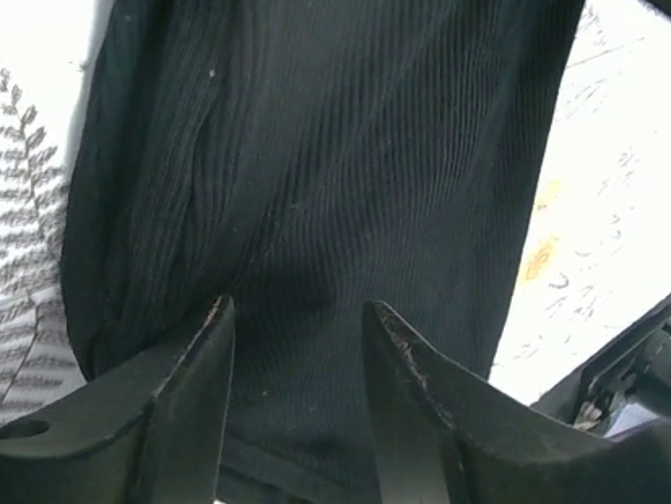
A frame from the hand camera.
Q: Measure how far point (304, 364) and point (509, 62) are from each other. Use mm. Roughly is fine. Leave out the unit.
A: 99
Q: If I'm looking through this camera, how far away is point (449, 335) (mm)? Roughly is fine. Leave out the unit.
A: 218
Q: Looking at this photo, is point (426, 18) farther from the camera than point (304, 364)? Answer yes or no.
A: No
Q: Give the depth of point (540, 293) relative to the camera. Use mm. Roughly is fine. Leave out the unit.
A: 292
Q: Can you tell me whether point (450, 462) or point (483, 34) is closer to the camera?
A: point (450, 462)
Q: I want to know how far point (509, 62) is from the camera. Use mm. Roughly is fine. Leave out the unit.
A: 174
